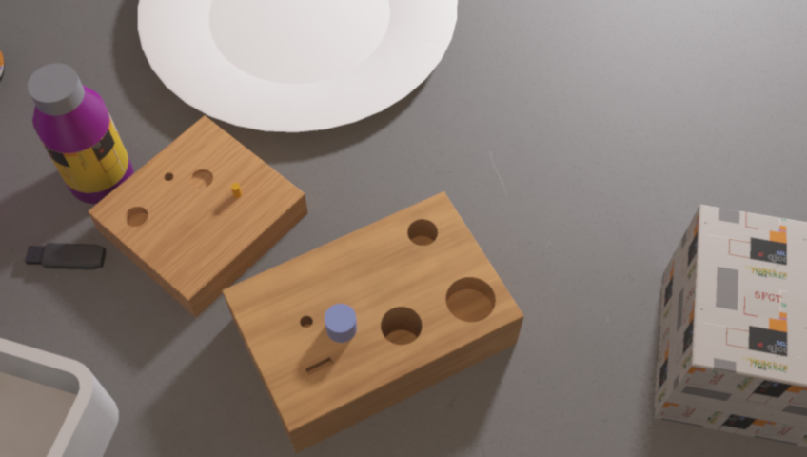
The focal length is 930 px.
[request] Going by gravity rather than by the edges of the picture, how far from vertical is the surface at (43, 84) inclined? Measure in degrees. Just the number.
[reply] 90
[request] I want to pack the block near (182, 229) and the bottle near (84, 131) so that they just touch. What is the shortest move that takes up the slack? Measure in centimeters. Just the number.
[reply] 1.0
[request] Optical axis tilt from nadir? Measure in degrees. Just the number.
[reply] 30
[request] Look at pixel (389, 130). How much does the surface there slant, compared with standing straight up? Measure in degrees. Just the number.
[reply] 90
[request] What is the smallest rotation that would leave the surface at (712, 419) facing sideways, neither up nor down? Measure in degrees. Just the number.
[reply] 0
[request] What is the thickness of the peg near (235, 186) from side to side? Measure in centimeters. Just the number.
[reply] 0.6
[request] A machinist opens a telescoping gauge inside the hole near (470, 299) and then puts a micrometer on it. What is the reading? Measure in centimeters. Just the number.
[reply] 3.0
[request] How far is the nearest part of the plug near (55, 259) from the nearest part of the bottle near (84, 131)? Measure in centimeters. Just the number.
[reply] 3.5
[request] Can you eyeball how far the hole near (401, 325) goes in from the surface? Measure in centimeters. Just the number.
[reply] 3.5
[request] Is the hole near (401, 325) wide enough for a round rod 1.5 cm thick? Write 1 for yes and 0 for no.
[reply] 1
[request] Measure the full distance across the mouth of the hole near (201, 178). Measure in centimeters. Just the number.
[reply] 1.5
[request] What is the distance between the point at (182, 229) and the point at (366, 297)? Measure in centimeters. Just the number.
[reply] 13.4
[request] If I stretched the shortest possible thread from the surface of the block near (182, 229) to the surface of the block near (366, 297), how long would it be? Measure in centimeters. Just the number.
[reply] 1.8
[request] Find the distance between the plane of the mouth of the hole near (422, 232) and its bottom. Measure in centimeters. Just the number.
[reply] 2.2
